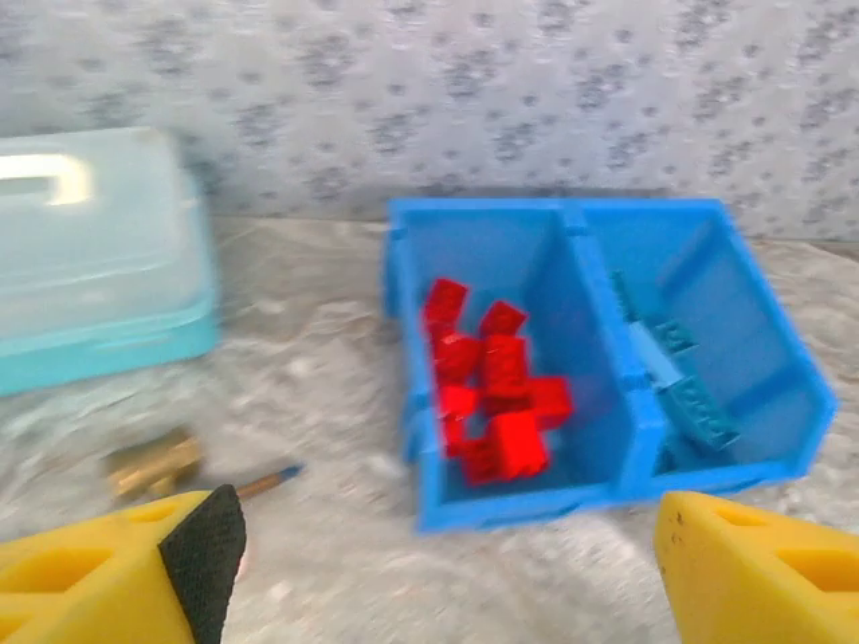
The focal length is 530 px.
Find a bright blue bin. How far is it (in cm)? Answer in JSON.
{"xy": [510, 510], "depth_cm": 35.4}
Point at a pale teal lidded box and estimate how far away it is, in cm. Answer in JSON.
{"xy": [94, 256], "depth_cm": 32.8}
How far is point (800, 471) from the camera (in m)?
0.390
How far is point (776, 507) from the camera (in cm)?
44.6
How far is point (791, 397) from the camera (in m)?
0.391
